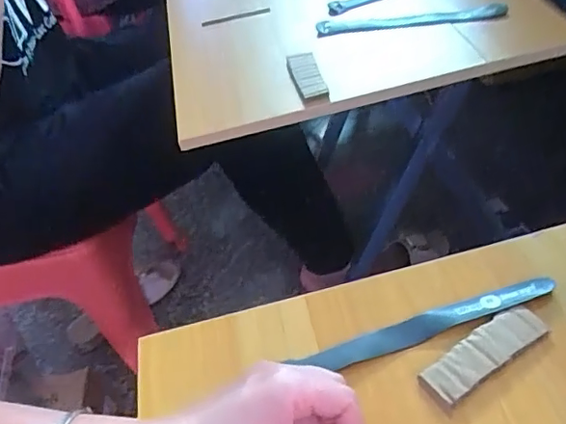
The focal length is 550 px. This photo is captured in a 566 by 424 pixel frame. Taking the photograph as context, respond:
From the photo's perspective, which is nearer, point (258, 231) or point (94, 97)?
point (94, 97)

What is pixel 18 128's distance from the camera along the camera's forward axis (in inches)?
28.44

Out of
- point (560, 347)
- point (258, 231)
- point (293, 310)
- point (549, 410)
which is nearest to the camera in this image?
point (549, 410)

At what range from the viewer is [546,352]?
343 millimetres

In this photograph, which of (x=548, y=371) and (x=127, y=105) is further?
(x=127, y=105)

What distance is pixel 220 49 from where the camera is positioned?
2.315 feet

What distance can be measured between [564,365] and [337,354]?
0.455ft

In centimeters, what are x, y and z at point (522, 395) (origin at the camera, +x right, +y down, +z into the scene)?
(14.2, 10.9, 32.2)

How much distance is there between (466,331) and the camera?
35.5 centimetres

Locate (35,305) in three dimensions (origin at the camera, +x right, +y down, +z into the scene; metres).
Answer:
(-0.493, 0.187, 1.098)

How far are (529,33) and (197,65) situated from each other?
0.400 meters

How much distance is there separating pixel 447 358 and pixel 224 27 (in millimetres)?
518

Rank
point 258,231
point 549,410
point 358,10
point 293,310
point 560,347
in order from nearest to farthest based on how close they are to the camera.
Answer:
point 549,410 → point 560,347 → point 293,310 → point 358,10 → point 258,231

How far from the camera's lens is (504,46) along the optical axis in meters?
0.617

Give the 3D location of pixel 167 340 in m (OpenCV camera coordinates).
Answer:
(-0.084, 0.094, 0.401)

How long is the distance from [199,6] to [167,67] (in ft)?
0.776

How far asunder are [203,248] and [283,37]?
0.623m

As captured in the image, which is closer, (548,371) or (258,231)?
(548,371)

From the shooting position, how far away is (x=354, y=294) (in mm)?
403

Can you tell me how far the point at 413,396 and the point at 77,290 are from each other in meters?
0.592

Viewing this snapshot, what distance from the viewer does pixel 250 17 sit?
0.709 metres

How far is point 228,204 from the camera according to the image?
1182mm

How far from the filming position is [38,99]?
28.31 inches
